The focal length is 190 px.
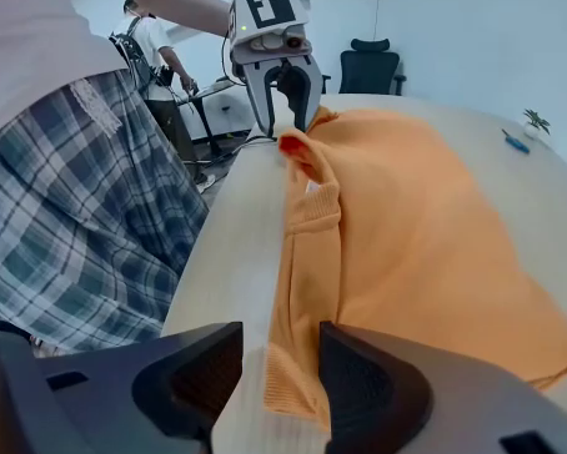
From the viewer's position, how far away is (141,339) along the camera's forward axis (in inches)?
7.00

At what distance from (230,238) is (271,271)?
0.186 ft

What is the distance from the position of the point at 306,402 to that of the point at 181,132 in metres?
1.522

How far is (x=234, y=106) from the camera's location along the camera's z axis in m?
1.960

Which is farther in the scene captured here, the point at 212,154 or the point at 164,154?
the point at 212,154

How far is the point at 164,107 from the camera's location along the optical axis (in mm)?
965

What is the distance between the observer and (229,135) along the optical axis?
2.240 m

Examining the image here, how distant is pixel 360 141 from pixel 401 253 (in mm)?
166

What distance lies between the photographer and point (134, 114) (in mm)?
166

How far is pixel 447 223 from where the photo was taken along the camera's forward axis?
150mm

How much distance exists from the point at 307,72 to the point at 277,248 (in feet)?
0.770

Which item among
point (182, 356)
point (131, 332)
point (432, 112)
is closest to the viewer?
point (182, 356)

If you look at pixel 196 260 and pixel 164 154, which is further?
pixel 164 154

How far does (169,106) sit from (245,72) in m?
1.191

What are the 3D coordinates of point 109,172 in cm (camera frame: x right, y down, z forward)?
(-18.8, -6.0, 15.7)

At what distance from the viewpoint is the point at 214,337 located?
0.072 m

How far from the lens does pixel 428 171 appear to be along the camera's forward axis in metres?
0.195

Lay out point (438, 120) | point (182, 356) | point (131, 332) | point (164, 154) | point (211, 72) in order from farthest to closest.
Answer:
point (211, 72) > point (438, 120) > point (164, 154) > point (131, 332) > point (182, 356)

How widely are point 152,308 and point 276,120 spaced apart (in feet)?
1.379

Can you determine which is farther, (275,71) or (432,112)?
(432,112)

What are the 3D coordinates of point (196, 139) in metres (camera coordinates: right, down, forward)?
(-1.092, -1.120, 2.146)

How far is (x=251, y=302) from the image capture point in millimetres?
136

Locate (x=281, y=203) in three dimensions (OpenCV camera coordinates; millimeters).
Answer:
(-2, -25, 203)
